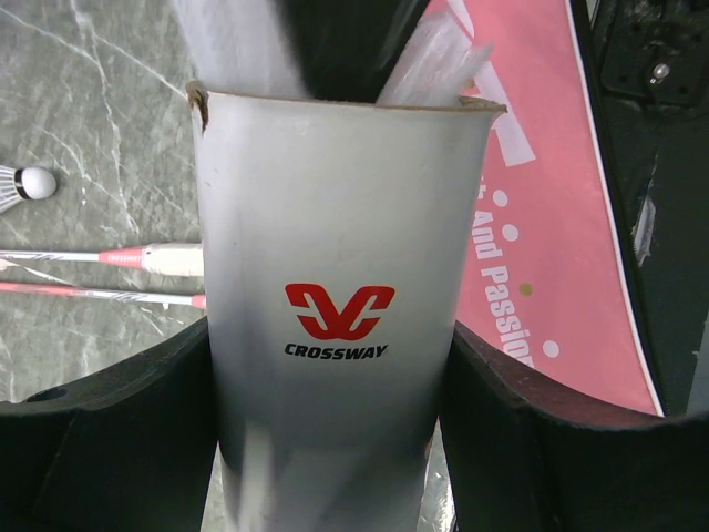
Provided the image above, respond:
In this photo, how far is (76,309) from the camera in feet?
1.167

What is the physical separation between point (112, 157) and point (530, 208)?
0.340 metres

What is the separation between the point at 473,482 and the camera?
0.099m

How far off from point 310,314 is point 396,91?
0.045 metres

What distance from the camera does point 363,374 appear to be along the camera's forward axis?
0.089 meters

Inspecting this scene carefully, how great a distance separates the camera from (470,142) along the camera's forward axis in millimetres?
79

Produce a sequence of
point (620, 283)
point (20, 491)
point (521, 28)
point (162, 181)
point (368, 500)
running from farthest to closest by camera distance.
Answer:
point (162, 181), point (521, 28), point (620, 283), point (368, 500), point (20, 491)

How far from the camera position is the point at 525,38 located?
1.038 feet

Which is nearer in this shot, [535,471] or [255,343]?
[535,471]

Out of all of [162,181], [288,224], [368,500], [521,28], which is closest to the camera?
[288,224]

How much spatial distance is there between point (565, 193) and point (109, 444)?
11.77 inches

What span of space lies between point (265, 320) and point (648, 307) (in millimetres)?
296

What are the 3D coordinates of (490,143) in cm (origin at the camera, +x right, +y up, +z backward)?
(9.4, 8.6, -29.6)

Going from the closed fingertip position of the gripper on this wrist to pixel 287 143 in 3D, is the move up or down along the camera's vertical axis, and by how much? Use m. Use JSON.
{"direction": "up", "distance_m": 0.038}

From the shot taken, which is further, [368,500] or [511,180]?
[511,180]

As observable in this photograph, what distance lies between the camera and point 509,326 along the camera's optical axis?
264 mm

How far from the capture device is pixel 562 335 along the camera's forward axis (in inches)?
10.39

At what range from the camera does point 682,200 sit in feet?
0.968

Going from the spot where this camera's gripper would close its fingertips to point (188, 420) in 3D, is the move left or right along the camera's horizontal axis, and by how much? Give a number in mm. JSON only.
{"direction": "left", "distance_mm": 34}

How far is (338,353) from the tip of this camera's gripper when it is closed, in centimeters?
6.3

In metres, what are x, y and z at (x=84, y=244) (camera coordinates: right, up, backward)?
(-0.227, 0.021, -0.364)

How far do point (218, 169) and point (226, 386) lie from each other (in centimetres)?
5.1

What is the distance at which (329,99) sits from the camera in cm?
7.7

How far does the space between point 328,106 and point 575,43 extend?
326 mm

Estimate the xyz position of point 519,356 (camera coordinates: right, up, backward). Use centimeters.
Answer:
(9.9, -5.2, -25.8)

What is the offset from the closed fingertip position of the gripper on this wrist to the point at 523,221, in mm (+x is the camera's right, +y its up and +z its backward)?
(118, 49, -136)
